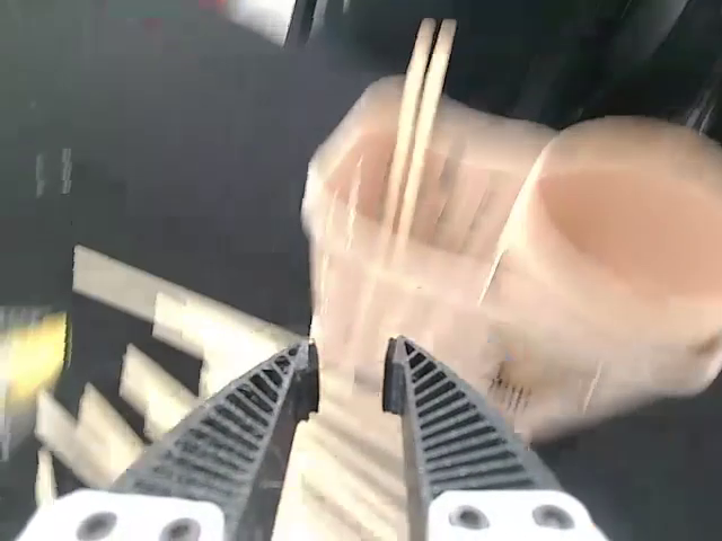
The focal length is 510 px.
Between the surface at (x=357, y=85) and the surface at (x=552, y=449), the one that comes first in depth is the surface at (x=552, y=449).
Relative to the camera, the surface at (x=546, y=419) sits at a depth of 29 centimeters.
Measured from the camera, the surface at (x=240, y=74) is 39 centimeters away.
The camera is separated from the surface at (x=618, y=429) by 30 centimeters.
